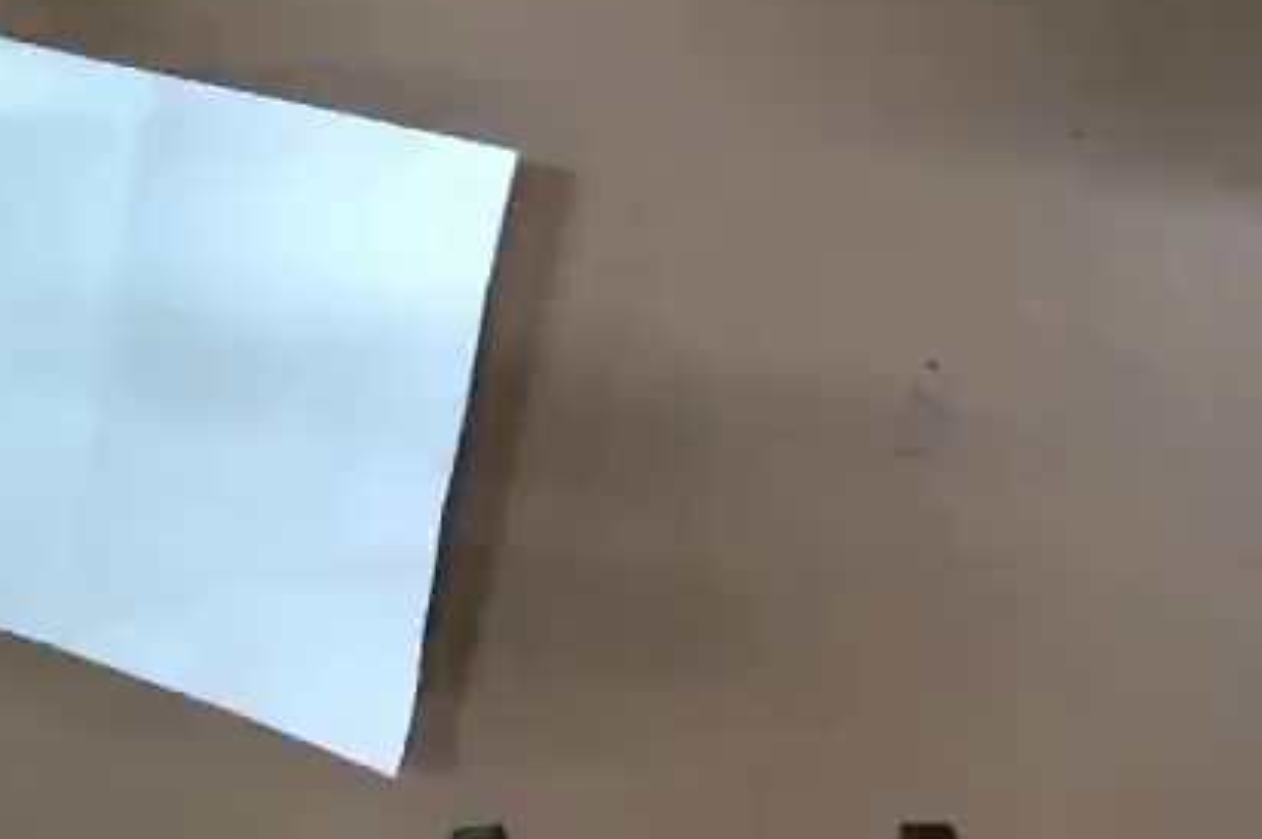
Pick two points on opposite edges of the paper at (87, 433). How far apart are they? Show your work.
Actual span ~ 20.7 cm
Endpoints: (41, 640), (167, 78)
Span in pixels = sqrt((167 - 41)**2 + (640 - 78)**2) = 576 px
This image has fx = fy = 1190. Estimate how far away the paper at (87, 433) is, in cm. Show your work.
Depth = focal length * actual span / span in pixels = 1190 * 20.7 / 576 = 42.8 cm
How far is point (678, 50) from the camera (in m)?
0.37
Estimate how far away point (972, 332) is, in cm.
36.5
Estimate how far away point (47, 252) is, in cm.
41.6
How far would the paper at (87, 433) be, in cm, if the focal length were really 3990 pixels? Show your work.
Depth = focal length * actual span / span in pixels = 3990 * 20.7 / 576 = 143.4 cm
